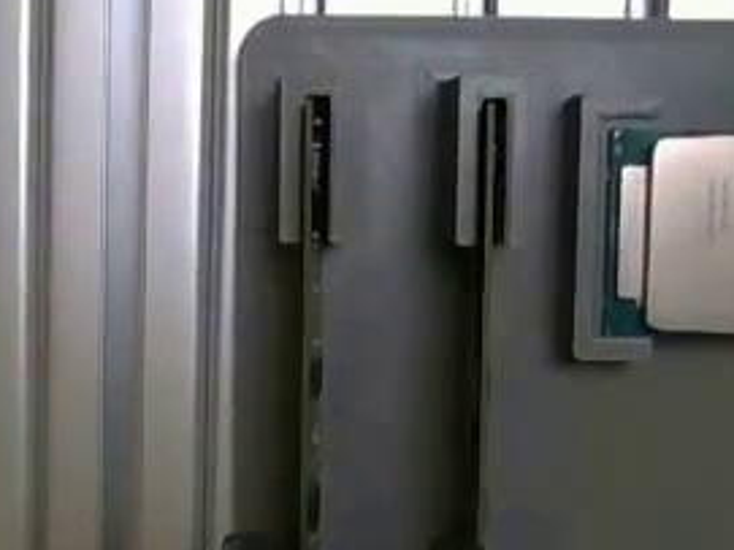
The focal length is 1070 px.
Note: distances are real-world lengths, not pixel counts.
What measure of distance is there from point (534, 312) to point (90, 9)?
0.122m

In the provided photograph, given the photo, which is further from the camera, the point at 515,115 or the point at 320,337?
the point at 320,337

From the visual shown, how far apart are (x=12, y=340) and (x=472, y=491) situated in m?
0.111

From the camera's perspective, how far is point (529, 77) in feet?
0.791

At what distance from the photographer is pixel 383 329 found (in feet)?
0.797

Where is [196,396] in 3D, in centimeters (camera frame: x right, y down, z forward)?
(-4.0, 2.8, 24.7)

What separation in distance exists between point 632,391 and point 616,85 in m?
0.069

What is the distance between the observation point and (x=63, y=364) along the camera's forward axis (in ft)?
0.801

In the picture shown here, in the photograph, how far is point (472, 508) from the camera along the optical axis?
24.4 cm

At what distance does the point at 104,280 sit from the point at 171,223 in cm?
2.1

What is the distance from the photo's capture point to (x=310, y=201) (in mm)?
221

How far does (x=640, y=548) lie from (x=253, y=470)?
9.1cm

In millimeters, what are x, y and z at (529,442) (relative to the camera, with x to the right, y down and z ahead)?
(37, 38, 248)

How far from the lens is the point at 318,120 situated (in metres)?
0.220

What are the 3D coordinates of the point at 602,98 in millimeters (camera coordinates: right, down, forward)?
(50, -38, 233)

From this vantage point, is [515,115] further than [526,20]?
No

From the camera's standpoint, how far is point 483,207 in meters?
0.219

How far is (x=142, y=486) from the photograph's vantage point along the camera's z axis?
0.247 metres

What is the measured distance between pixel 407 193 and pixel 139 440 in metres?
0.085

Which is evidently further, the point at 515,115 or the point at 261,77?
the point at 261,77

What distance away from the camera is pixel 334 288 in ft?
0.793
